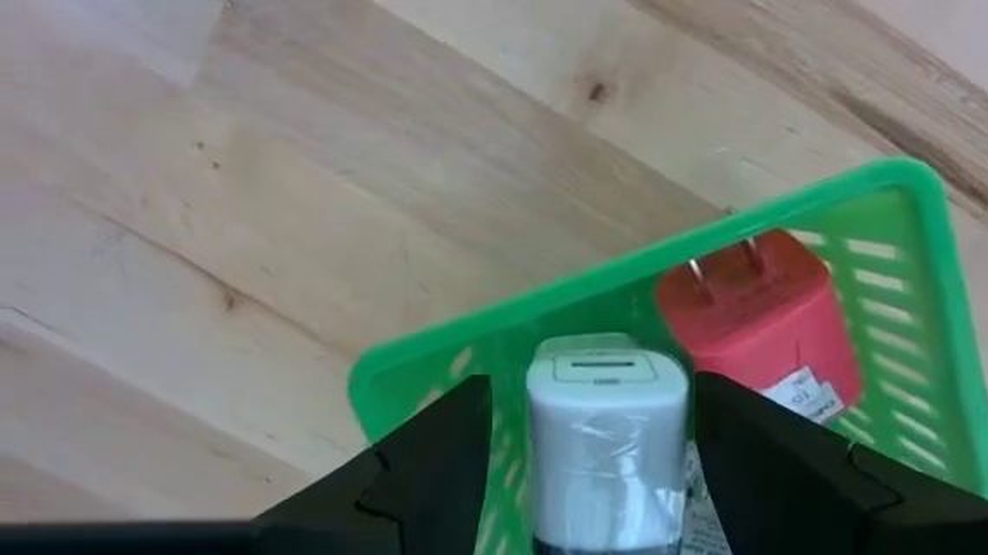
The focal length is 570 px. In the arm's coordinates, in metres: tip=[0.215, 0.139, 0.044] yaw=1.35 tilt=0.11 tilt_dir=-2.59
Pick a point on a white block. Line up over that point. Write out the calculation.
White block: at (605, 453)
Where the gripper would land: (606, 403)
Gap right in the image ≈ -0.001 m
Gap up in the image ≈ -0.002 m
Image right, in the arm's axes = (cos(yaw), sin(yaw)) = (cos(1.35), sin(1.35)) = (0.219, 0.976)
Image up, in the arm's axes = (-sin(yaw), cos(yaw)) = (-0.976, 0.219)
Move = gap right × image right + gap up × image up = -0.001 × (0.219, 0.976) + (-0.002) × (-0.976, 0.219) = (0.002, -0.001) m
Target = tip + move = (0.215, 0.139) + (0.002, -0.001) = (0.217, 0.138) m
Length of the move = √(0.002² + (-0.001)²) = 0.002 m
Lined up before the move (within 0.02 m)? 0.002 < 0.02, so yes
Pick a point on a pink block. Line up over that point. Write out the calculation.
Pink block: at (761, 321)
Where the gripper would land: (606, 403)
Gap right in the image ≈ 0.031 m
Gap up in the image ≈ 0.013 m
Image right, in the arm's axes = (cos(yaw), sin(yaw)) = (cos(1.35), sin(1.35)) = (0.219, 0.976)
Image up, in the arm's axes = (-sin(yaw), cos(yaw)) = (-0.976, 0.219)
Move = gap right × image right + gap up × image up = 0.031 × (0.219, 0.976) + 0.013 × (-0.976, 0.219) = (-0.006, 0.033) m
Target = tip + move = (0.215, 0.139) + (-0.006, 0.033) = (0.209, 0.172) m
Length of the move = √((-0.006)² + 0.033²) = 0.034 m
Lined up before the move (within 0.02 m)? 0.034 ≥ 0.02, so no
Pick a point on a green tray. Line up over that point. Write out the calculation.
Green tray: at (902, 330)
Where the gripper would land: (606, 403)
Gap right in the image ≈ 0.060 m
Gap up in the image ≈ 0.011 m
Image right, in the arm's axes = (cos(yaw), sin(yaw)) = (cos(1.35), sin(1.35)) = (0.219, 0.976)
Image up, in the arm's axes = (-sin(yaw), cos(yaw)) = (-0.976, 0.219)
Move = gap right × image right + gap up × image up = 0.060 × (0.219, 0.976) + 0.011 × (-0.976, 0.219) = (0.002, 0.061) m
Target = tip + move = (0.215, 0.139) + (0.002, 0.061) = (0.217, 0.200) m
Length of the move = √(0.002² + 0.061²) = 0.061 m
Lined up before the move (within 0.02 m)? 0.061 ≥ 0.02, so no
